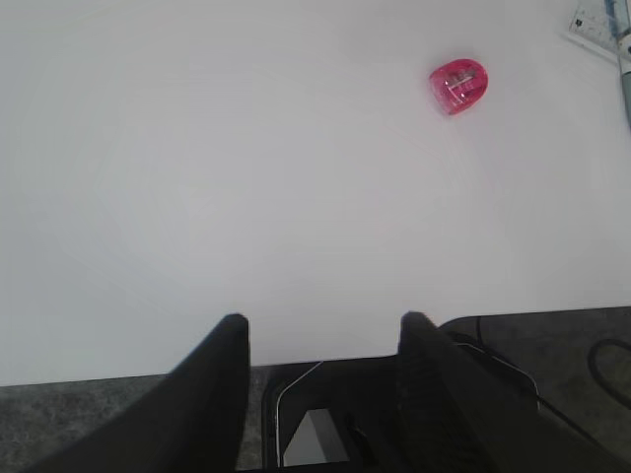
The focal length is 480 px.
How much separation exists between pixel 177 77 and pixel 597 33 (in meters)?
0.345

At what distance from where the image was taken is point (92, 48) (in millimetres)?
352

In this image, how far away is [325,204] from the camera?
35.7 centimetres

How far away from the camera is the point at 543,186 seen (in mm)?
383

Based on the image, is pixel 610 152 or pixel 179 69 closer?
pixel 179 69

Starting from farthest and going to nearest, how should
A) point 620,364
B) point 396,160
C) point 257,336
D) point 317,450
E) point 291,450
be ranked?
1. point 620,364
2. point 291,450
3. point 317,450
4. point 396,160
5. point 257,336

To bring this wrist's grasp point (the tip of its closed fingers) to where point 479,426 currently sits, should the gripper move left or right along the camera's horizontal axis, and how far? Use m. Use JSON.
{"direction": "right", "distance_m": 0.022}

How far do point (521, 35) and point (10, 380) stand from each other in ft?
1.482

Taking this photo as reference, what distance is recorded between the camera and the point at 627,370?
3.721 feet

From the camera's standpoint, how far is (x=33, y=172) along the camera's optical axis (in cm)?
33.3

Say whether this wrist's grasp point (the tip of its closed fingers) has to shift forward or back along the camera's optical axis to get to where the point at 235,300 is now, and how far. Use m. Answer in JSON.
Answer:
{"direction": "forward", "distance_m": 0.218}

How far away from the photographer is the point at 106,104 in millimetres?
347

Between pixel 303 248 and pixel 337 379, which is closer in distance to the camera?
pixel 303 248

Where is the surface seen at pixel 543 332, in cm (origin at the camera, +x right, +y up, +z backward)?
(51.5, -25.4, -110.6)

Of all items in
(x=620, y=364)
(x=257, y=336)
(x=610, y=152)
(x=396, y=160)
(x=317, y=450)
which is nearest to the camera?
(x=257, y=336)

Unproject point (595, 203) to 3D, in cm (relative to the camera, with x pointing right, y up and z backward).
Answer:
(22.1, 1.3, -38.7)

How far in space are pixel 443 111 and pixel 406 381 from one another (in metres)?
0.308

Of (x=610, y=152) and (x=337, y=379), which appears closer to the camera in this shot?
(x=610, y=152)

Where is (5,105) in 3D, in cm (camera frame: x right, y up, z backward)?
(-21.5, 7.9, -33.8)

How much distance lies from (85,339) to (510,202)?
1.054ft

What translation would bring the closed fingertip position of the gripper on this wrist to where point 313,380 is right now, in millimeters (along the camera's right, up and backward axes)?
(-7, -239, -700)

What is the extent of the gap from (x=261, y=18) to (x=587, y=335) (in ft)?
3.557

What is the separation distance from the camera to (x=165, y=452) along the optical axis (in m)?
0.065

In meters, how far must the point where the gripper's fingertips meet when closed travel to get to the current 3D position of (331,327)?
0.229

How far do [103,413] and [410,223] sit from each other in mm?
834

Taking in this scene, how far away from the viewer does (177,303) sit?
33.3cm

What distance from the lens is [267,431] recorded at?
82.3 cm
